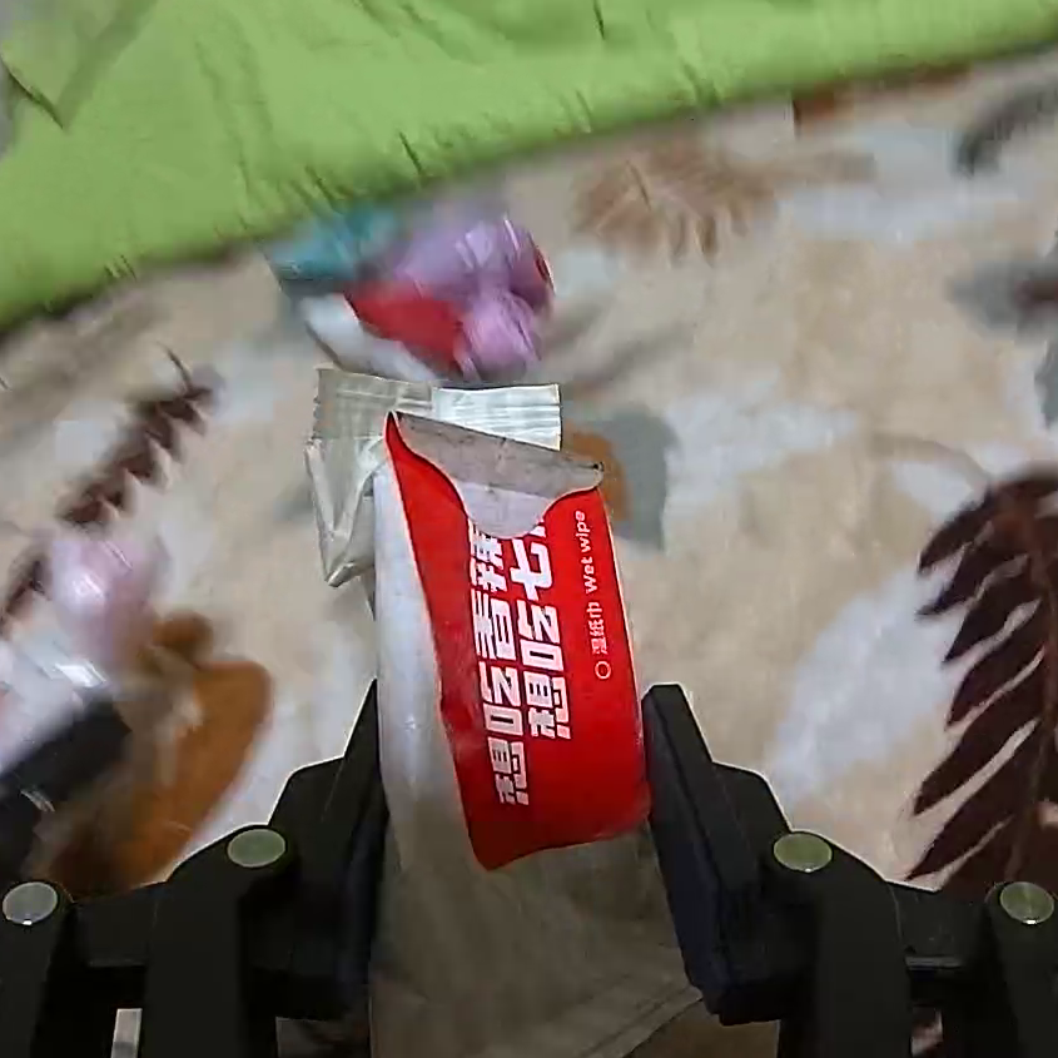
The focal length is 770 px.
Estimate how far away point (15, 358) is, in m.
0.565
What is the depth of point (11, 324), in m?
0.597
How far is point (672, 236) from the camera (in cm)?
32.9
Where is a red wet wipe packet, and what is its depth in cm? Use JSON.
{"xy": [544, 726], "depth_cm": 9.9}
